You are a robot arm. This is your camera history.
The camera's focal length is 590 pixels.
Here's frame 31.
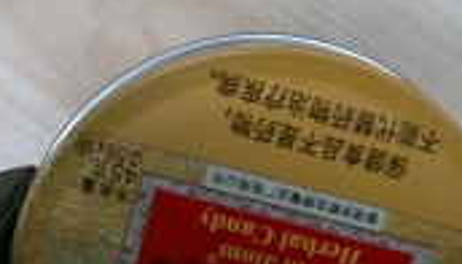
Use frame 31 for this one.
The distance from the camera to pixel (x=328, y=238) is 7 cm.
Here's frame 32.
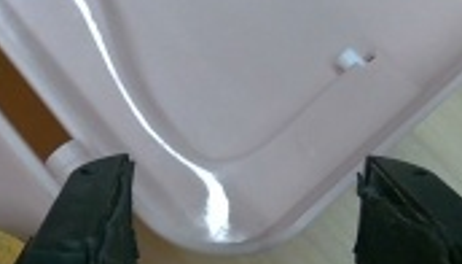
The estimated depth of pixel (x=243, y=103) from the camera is 16 cm.
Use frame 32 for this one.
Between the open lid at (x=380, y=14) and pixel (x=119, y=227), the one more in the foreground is pixel (x=119, y=227).
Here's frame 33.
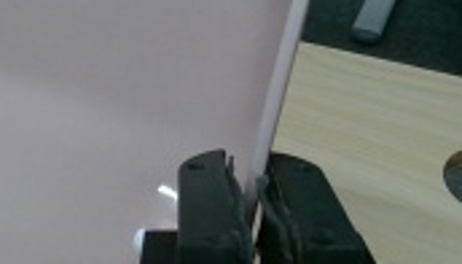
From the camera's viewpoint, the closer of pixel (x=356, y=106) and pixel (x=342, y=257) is pixel (x=342, y=257).
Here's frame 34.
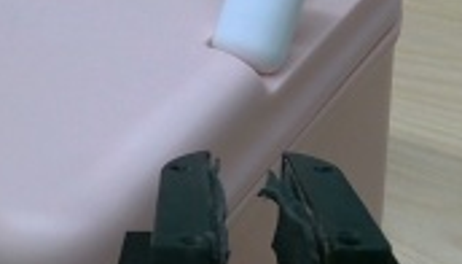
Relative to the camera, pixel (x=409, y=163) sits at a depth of 32 cm.
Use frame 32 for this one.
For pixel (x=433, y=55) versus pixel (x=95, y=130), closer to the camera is pixel (x=95, y=130).
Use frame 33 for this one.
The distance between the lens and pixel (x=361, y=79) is 41 cm.
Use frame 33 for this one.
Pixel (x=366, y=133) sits 37 cm from the camera.
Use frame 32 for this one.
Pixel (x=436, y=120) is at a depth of 27 cm.
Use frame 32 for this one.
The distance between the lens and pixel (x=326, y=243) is 25 cm.
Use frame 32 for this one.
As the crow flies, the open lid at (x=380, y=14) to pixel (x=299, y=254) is 11 cm.
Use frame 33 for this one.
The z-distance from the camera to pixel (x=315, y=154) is 36 cm.
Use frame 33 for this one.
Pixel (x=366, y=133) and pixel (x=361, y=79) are 5 cm apart.
